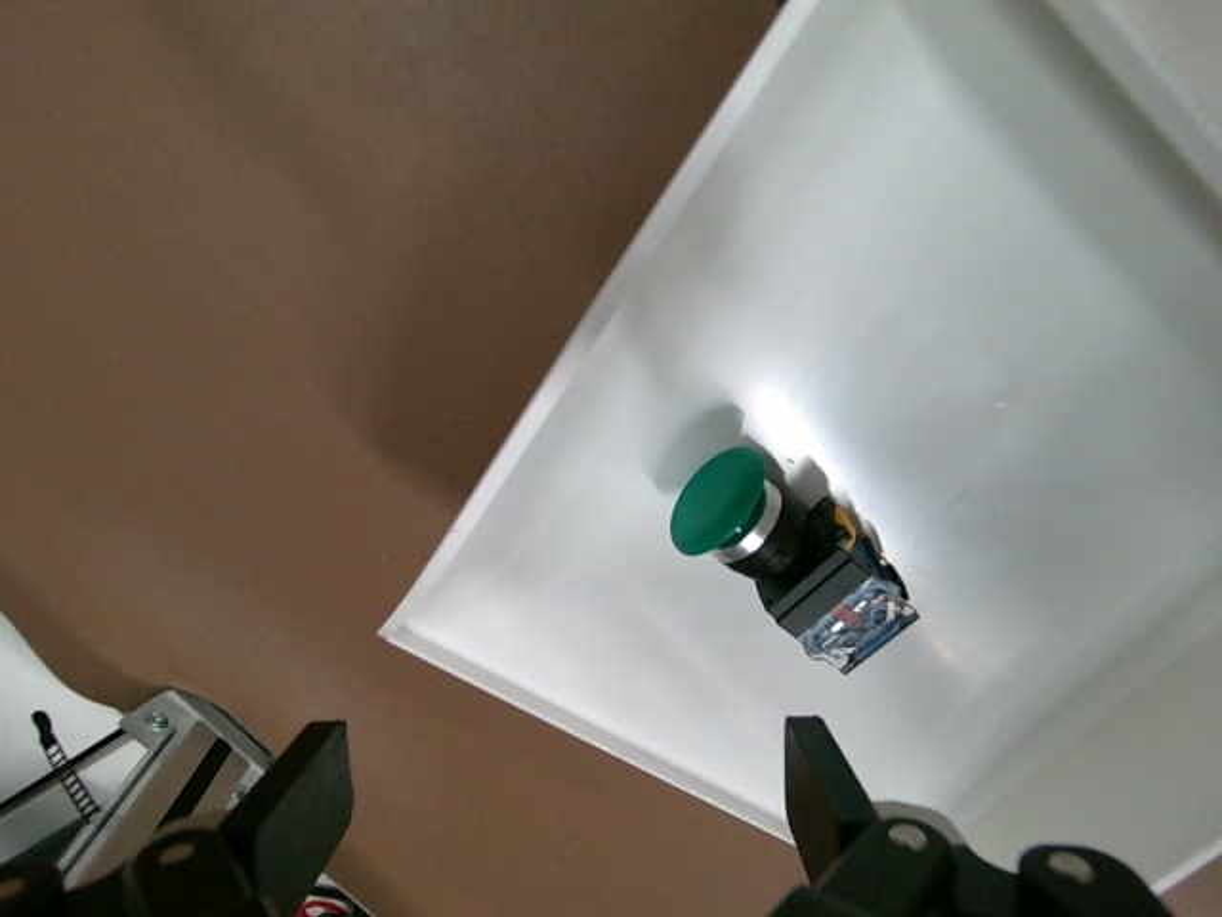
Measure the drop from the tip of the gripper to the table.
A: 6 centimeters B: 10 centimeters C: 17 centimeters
C

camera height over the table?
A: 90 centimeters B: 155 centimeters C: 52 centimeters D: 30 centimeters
D

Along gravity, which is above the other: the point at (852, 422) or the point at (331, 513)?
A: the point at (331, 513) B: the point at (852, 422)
B

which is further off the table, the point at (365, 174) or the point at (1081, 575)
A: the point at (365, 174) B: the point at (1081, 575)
B

